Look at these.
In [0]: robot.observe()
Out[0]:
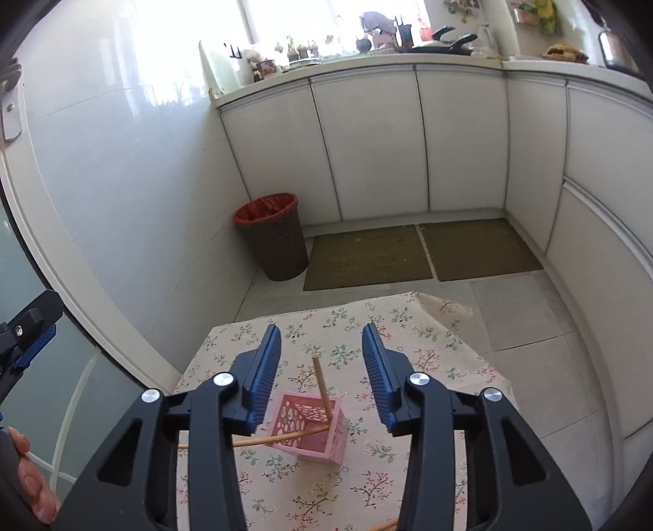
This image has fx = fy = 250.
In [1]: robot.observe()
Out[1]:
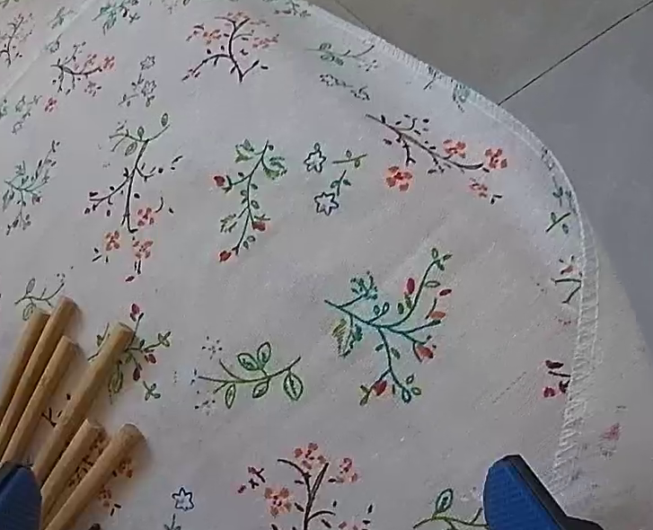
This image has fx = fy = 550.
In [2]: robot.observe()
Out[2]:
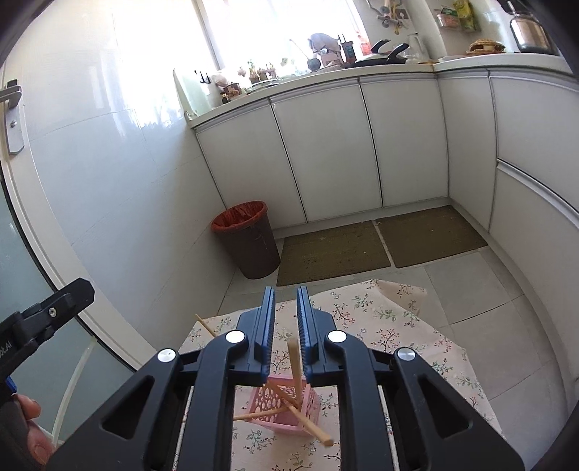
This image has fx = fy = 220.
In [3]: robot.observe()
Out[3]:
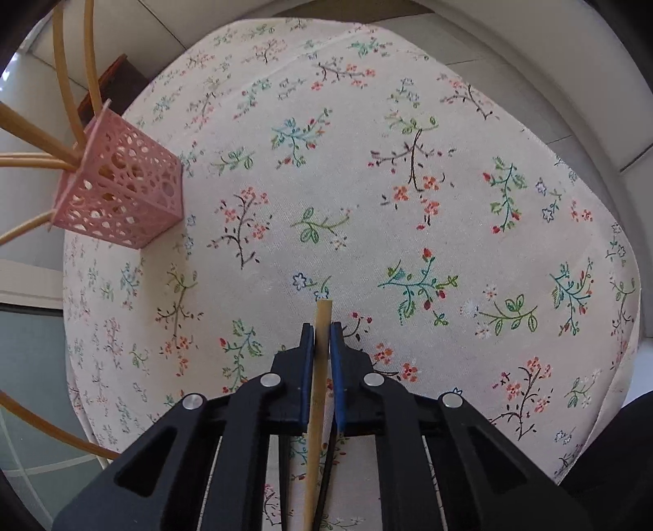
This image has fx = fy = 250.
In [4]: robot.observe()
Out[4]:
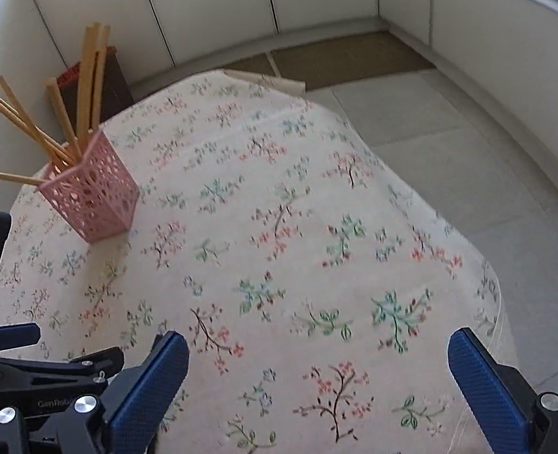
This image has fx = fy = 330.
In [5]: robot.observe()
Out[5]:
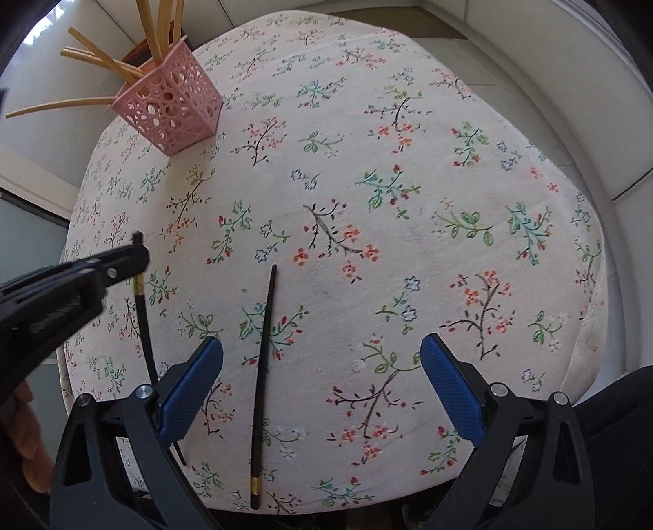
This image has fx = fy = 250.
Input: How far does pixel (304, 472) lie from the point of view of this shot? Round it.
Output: approximately 5 inches
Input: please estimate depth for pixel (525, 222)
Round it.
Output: approximately 5 inches
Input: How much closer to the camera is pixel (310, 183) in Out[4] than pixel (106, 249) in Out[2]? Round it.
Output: 5 inches
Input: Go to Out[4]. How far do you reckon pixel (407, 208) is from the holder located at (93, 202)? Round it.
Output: approximately 13 inches
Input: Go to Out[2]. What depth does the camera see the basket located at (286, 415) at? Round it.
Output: approximately 11 inches
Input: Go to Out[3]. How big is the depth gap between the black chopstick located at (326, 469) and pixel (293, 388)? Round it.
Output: approximately 2 inches
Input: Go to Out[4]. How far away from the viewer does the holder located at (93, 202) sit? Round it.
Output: approximately 12 inches
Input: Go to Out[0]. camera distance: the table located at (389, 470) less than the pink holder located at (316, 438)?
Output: yes
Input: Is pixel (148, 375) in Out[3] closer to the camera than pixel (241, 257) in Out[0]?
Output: yes
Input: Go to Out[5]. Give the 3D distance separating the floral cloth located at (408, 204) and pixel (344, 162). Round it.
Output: approximately 2 inches
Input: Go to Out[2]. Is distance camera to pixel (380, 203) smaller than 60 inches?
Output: yes
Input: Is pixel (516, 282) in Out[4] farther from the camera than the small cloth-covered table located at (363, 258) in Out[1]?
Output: yes
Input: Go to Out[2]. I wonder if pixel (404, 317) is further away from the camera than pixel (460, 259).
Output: no
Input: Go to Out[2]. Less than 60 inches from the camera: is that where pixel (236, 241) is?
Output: yes
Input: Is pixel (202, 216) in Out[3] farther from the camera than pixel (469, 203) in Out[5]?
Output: yes
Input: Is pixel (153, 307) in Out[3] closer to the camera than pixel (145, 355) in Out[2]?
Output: yes
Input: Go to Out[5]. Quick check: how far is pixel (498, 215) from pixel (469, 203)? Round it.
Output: approximately 1 inch
